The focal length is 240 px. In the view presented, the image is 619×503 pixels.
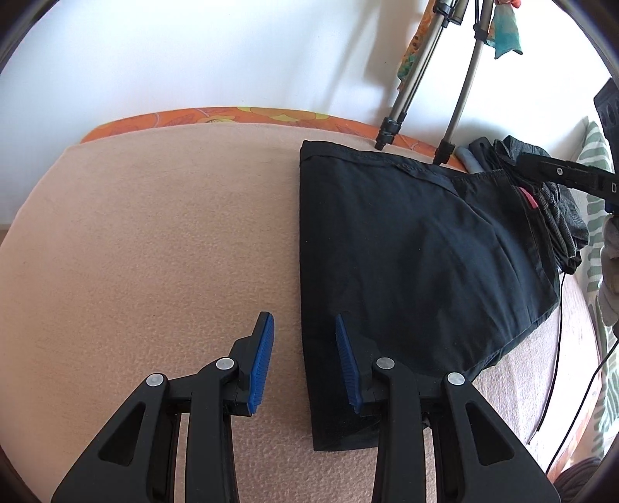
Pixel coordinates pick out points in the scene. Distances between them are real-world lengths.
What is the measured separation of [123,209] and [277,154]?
8.61 inches

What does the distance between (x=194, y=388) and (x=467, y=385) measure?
0.094 m

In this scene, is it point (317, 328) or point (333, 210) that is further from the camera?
point (333, 210)

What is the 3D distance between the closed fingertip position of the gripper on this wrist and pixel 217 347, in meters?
0.082

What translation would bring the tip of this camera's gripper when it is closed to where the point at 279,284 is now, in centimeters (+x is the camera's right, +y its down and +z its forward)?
(-2.2, -1.2, 7.0)

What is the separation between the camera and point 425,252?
0.732 ft

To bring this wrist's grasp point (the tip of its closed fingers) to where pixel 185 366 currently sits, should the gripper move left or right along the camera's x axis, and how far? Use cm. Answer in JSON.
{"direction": "left", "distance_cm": 9.2}

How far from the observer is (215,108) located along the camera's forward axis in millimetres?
407

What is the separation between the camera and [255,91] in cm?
37.6

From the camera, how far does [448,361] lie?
0.157 meters

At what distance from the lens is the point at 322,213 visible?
0.232m

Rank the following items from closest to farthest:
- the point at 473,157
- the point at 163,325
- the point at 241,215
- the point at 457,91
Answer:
1. the point at 163,325
2. the point at 241,215
3. the point at 457,91
4. the point at 473,157

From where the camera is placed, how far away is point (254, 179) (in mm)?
270

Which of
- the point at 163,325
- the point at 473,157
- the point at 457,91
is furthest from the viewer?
the point at 473,157

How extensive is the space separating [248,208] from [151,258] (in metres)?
0.111

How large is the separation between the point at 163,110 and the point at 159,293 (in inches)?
19.26

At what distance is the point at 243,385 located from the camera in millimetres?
71

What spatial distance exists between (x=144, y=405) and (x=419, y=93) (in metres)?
0.503

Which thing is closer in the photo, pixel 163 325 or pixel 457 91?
pixel 163 325

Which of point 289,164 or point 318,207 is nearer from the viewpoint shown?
point 318,207

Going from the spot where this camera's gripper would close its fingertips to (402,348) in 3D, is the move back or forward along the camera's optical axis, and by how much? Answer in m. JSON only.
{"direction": "forward", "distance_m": 0.034}

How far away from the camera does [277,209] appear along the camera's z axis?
0.803 feet

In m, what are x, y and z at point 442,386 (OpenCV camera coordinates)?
(0.049, 0.046, 0.066)

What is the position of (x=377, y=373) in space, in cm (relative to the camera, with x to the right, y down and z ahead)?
(2.5, 4.1, 7.4)

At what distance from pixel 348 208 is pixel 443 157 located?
11.52 inches

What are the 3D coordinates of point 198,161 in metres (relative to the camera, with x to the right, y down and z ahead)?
(-0.149, -0.133, 0.288)

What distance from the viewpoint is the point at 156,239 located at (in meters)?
0.204
